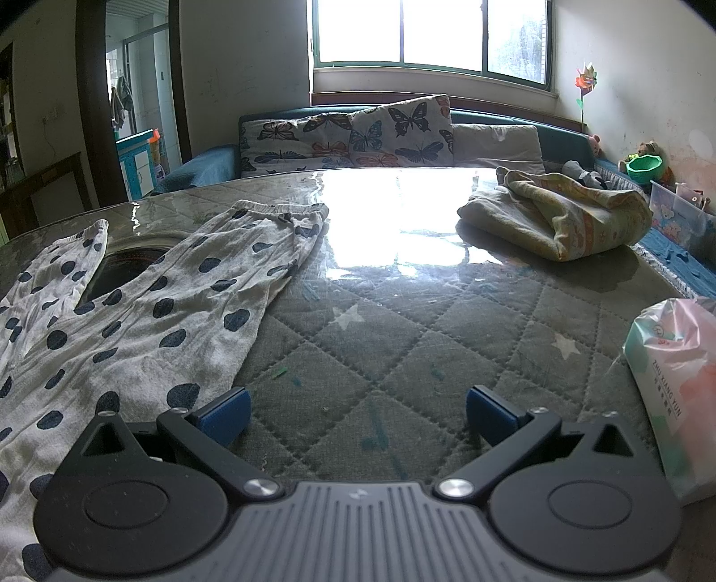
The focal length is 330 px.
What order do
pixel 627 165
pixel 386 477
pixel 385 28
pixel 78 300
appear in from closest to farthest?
pixel 386 477 → pixel 78 300 → pixel 627 165 → pixel 385 28

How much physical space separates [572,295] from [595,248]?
0.091 meters

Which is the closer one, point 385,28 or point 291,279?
point 291,279

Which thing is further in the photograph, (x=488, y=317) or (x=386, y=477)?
(x=488, y=317)

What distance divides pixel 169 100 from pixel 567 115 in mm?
4327

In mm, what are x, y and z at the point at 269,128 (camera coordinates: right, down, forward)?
(-475, -955, 1524)

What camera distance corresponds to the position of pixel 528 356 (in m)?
0.184

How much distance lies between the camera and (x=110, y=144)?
1.729m

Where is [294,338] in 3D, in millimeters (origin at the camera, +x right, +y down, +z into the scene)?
(-40, 17, 201)

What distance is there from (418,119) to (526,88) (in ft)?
4.766

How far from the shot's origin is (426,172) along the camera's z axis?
0.511m

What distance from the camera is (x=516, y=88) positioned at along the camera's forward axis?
6.793 ft

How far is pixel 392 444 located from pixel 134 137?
137.32 inches

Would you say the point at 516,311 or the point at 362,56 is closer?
the point at 516,311

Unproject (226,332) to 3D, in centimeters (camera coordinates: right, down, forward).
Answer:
(-8.5, 1.4, 20.0)

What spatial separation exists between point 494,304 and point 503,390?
0.262ft

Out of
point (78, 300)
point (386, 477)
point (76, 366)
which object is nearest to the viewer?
point (386, 477)

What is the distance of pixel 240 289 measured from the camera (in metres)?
0.229

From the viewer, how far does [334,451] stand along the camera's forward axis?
0.141 metres

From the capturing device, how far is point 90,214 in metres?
0.467

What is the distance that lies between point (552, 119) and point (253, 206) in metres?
2.529

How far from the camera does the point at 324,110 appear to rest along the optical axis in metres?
1.593

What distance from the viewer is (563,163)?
1699mm
